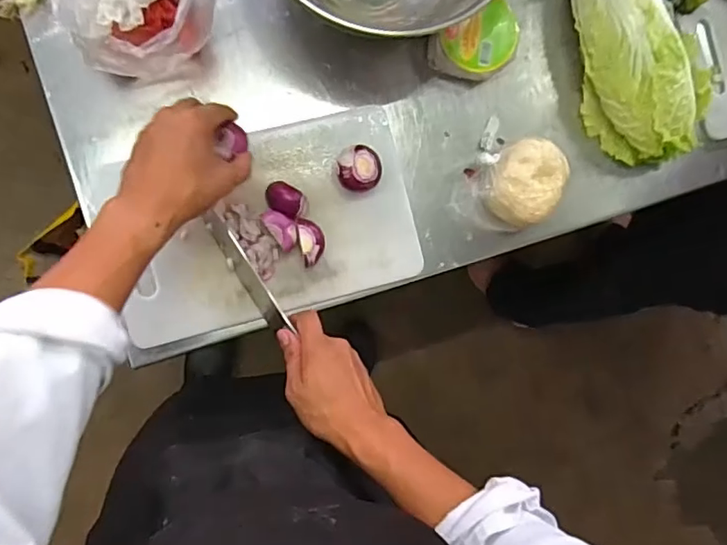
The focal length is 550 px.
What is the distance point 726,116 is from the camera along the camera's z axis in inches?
28.32

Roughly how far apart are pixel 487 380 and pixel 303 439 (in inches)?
40.07

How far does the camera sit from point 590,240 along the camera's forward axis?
4.645 feet

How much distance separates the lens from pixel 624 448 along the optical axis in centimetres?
159.0

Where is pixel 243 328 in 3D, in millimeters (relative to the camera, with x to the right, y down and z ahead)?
(-132, 61, 598)

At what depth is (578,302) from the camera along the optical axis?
146.6 cm

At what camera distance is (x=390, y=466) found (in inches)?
18.05

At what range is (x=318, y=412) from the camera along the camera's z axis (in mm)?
501

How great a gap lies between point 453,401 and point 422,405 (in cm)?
8.3

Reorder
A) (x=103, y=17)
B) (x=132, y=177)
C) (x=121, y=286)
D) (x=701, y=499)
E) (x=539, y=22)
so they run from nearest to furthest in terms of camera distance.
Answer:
(x=121, y=286) → (x=132, y=177) → (x=103, y=17) → (x=539, y=22) → (x=701, y=499)

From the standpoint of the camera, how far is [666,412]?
1.606 meters

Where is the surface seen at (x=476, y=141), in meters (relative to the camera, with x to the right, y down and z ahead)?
(0.131, -0.154, 0.654)

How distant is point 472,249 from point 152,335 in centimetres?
36.9

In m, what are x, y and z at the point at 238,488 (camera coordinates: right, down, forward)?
(-0.095, 0.164, 0.418)

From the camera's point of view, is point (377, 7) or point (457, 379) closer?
point (377, 7)

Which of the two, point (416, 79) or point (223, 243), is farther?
point (416, 79)

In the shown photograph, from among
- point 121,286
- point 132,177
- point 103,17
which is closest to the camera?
point 121,286

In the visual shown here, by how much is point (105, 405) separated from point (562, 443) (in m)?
1.184

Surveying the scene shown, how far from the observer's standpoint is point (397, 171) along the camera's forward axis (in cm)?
62.6

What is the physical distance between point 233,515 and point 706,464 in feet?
5.661

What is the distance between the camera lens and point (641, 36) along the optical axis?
0.610 m

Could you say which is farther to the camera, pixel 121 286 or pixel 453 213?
pixel 453 213

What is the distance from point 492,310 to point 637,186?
0.781 m
